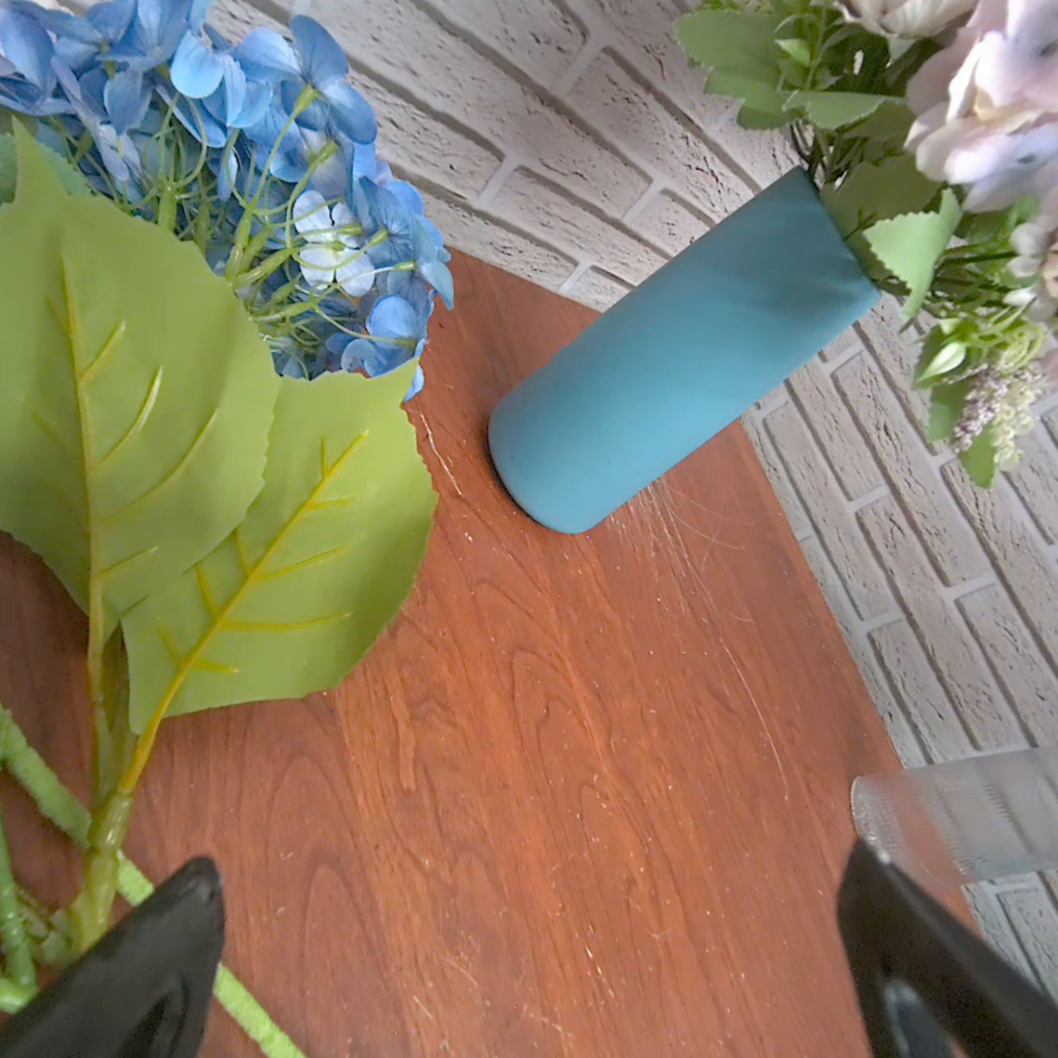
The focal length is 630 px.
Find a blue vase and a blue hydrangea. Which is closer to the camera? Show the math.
Blue vase: pixel (764, 289), depth: about 28.8 cm
Blue hydrangea: pixel (226, 135), depth: about 23.3 cm
Comparison: 23.3 < 28.8
Closer: blue hydrangea
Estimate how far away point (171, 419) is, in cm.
19.6
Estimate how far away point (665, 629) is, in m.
0.447
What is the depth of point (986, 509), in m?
0.629
